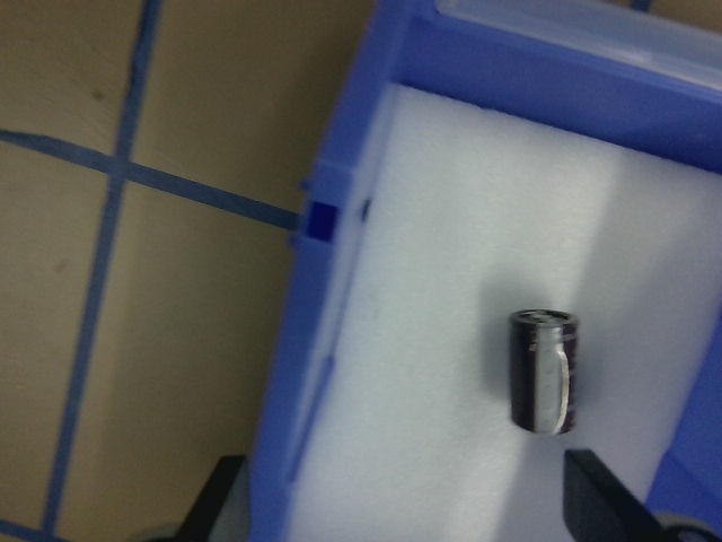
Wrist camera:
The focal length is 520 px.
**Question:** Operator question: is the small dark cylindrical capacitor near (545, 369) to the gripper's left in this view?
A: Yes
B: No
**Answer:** B

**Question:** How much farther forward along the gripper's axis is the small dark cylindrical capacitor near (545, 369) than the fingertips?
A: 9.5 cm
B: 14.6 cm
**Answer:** A

